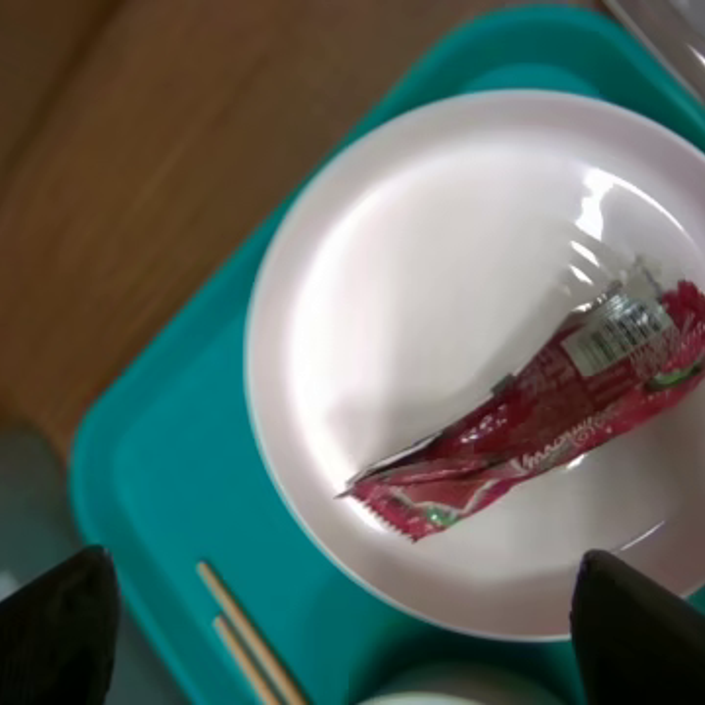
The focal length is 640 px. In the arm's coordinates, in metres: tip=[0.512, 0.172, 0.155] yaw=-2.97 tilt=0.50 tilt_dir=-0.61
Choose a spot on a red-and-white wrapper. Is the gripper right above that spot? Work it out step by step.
Red-and-white wrapper: at (633, 351)
Spot straight below the gripper: (480, 427)
Offset right in the picture ≈ 0.045 m
Offset up in the picture ≈ 0.027 m
Picture right, in the arm's axes = (cos(yaw), sin(yaw)) = (cos(-2.97), sin(-2.97)) = (-0.985, -0.171)
Picture up, in the arm's axes = (-sin(yaw), cos(yaw)) = (0.171, -0.985)
Move = offset right × picture right + offset up × picture up = 0.045 × (-0.985, -0.171) + 0.027 × (0.171, -0.985) = (-0.040, -0.034) m
Goal = tip + move = (0.512, 0.172) + (-0.040, -0.034) = (0.472, 0.138) m
Distance to move = √((-0.040)² + (-0.034)²) = 0.052 m
Lined up (within 0.02 m)? 0.052 ≥ 0.02, so no
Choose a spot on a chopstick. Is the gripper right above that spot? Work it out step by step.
Chopstick: at (255, 645)
Spot straight below the gripper: (480, 427)
Offset right in the picture ≈ -0.103 m
Offset up in the picture ≈ -0.114 m
Picture right, in the arm's axes = (cos(yaw), sin(yaw)) = (cos(-2.97), sin(-2.97)) = (-0.985, -0.171)
Picture up, in the arm's axes = (-sin(yaw), cos(yaw)) = (0.171, -0.985)
Move = offset right × picture right + offset up × picture up = -0.103 × (-0.985, -0.171) + (-0.114) × (0.171, -0.985) = (0.082, 0.130) m
Goal = tip + move = (0.512, 0.172) + (0.082, 0.130) = (0.594, 0.302) m
Distance to move = √(0.082² + 0.130²) = 0.154 m
Lined up (within 0.02 m)? 0.154 ≥ 0.02, so no
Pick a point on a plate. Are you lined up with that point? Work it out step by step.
Plate: at (412, 294)
Spot straight below the gripper: (480, 427)
Offset right in the picture ≈ -0.032 m
Offset up in the picture ≈ 0.044 m
Picture right, in the arm's axes = (cos(yaw), sin(yaw)) = (cos(-2.97), sin(-2.97)) = (-0.985, -0.171)
Picture up, in the arm's axes = (-sin(yaw), cos(yaw)) = (0.171, -0.985)
Move = offset right × picture right + offset up × picture up = -0.032 × (-0.985, -0.171) + 0.044 × (0.171, -0.985) = (0.039, -0.038) m
Goal = tip + move = (0.512, 0.172) + (0.039, -0.038) = (0.551, 0.134) m
Distance to move = √(0.039² + (-0.038)²) = 0.054 m
Lined up (within 0.02 m)? 0.054 ≥ 0.02, so no
